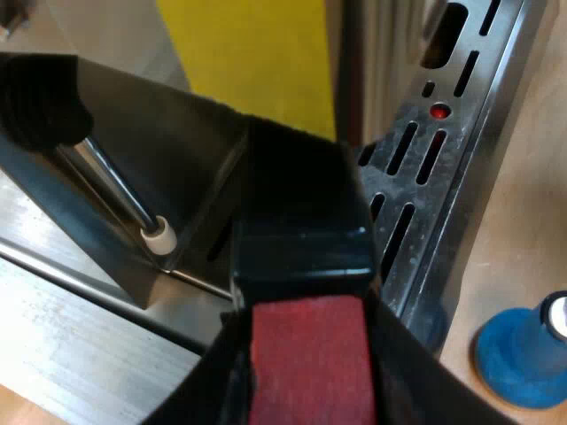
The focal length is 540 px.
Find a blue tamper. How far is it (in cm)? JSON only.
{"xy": [523, 350], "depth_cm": 24.7}
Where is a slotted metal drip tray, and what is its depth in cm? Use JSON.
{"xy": [425, 159], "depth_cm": 27.6}
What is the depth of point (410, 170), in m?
0.273
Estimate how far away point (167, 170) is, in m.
0.232
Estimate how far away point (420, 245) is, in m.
0.253
